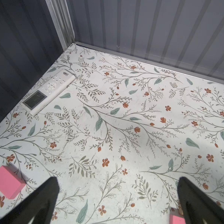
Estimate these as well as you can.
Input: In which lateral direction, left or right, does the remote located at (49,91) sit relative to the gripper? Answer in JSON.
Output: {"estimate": "left"}
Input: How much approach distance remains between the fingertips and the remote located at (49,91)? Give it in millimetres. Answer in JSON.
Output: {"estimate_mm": 271}
